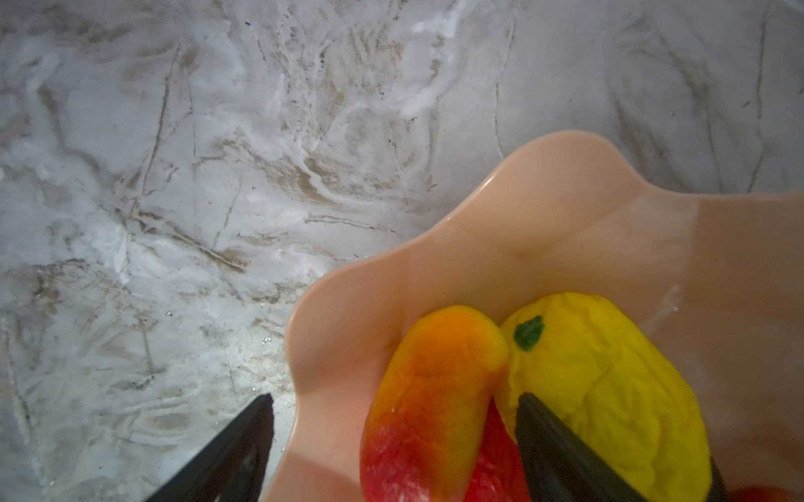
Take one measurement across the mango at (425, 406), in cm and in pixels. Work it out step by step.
Actual size ≈ 3.8 cm
Edges: (377, 391), (483, 425)
Apparent size = √((483 - 377)² + (425 - 391)²) = 111 px
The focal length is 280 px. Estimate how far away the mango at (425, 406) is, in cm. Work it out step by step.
Distance from the camera = focal length × actual size / apparent size = 280 × 3.8 / 111 = 9.6 cm
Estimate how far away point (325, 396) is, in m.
0.116
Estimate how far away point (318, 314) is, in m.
0.099
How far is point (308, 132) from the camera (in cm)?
16.7
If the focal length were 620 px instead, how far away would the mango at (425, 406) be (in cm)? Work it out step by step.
Distance from the camera = focal length × actual size / apparent size = 620 × 3.8 / 111 = 21.2 cm
